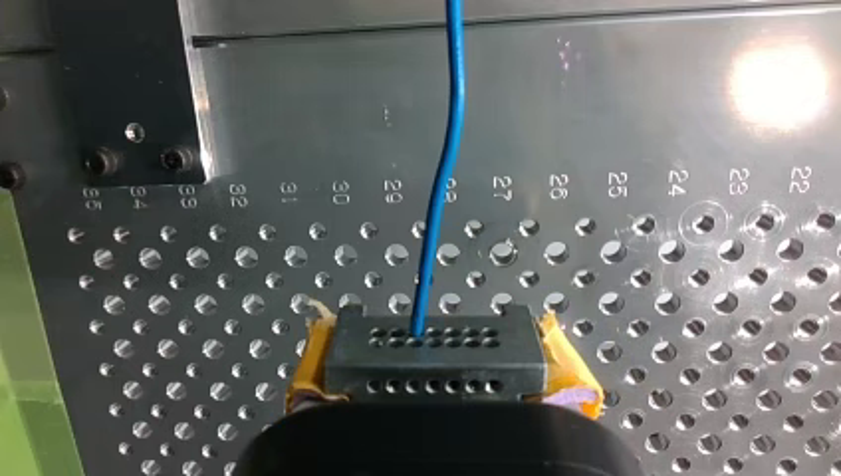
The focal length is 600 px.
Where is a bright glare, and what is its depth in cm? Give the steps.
Pixel: (778, 74)
Edges: (779, 46), (779, 127)
Apparent size = 127 − 46 = 81 px
Real size ≈ 2.6 cm
Distance from the camera = focal length × real size ÷ apparent size = 600 × 2.6 ÷ 81 = 19.3 cm
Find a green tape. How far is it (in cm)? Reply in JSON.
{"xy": [38, 453], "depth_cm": 27.8}
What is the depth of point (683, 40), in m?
0.194
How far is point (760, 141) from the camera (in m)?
0.201
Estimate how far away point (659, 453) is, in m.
0.242
